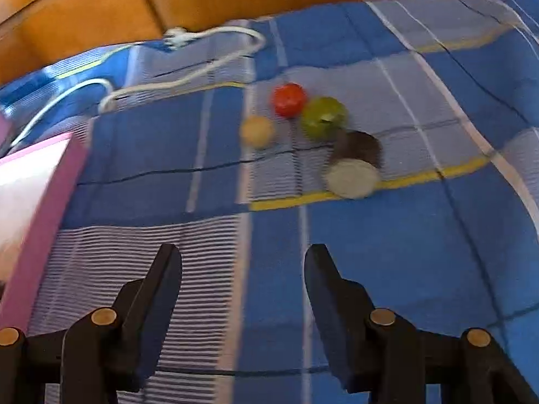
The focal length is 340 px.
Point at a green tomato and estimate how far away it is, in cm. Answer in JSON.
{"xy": [324, 114], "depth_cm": 22.8}
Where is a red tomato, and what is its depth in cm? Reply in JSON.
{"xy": [287, 99], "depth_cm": 26.6}
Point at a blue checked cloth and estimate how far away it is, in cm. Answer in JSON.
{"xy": [525, 213], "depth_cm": 13.1}
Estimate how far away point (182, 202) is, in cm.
24.0
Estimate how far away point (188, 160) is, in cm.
27.2
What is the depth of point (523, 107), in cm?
17.7
